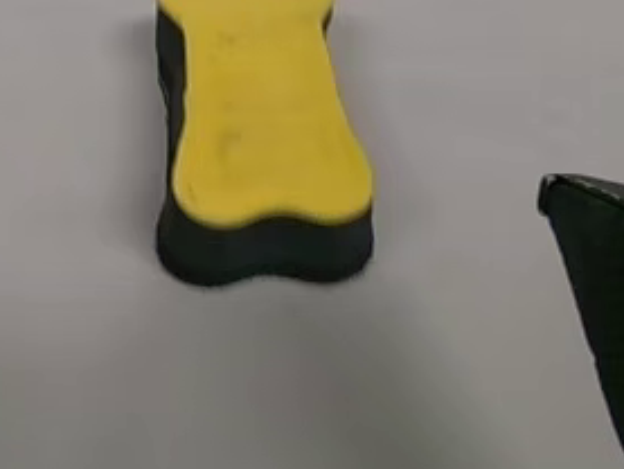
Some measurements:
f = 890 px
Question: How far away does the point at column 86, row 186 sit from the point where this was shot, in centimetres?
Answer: 16.7 cm

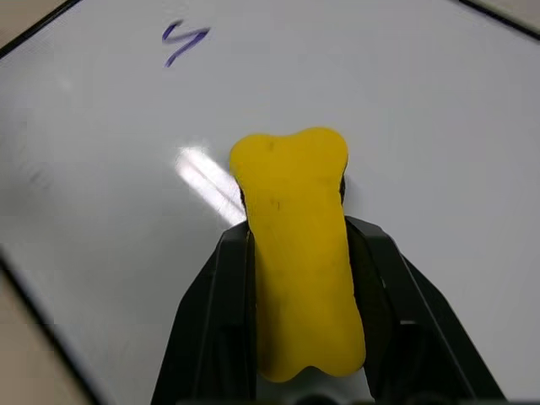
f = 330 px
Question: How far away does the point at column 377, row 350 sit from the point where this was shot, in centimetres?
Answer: 6.9 cm

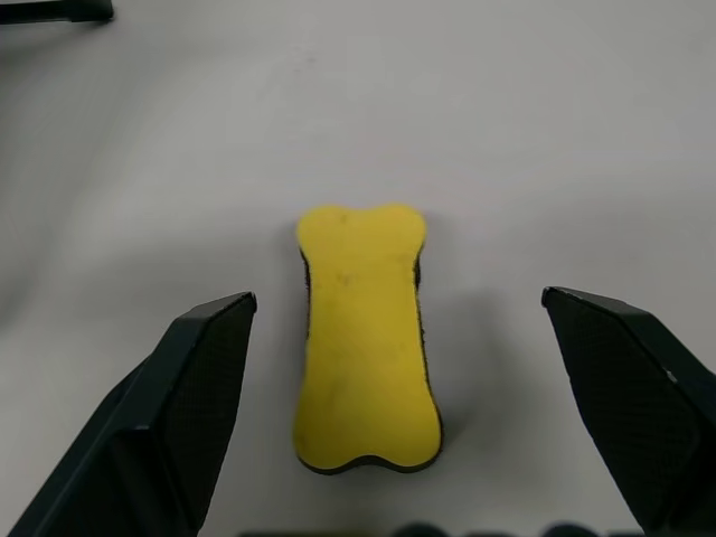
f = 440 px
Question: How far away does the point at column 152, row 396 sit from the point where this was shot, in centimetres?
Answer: 6.2 cm

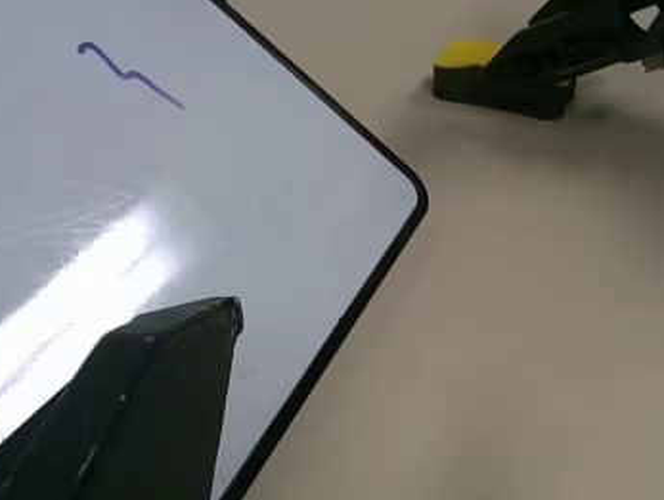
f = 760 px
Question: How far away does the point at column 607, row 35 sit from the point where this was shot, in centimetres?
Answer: 31.9 cm

